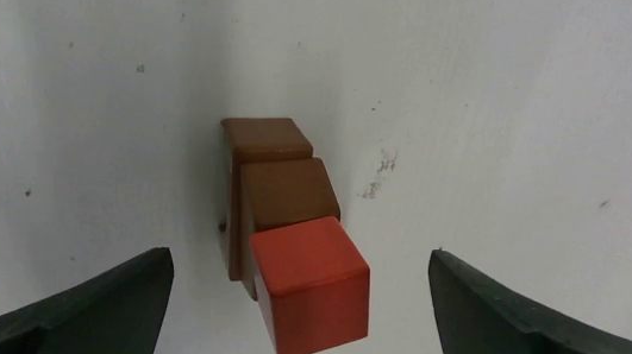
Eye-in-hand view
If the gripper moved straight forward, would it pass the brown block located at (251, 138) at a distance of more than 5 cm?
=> No.
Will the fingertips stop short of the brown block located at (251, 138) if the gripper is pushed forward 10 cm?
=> No.
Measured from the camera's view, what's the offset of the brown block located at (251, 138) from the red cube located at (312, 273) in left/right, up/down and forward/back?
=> Left: 2.2 cm; up: 4.3 cm; forward: 3.8 cm.
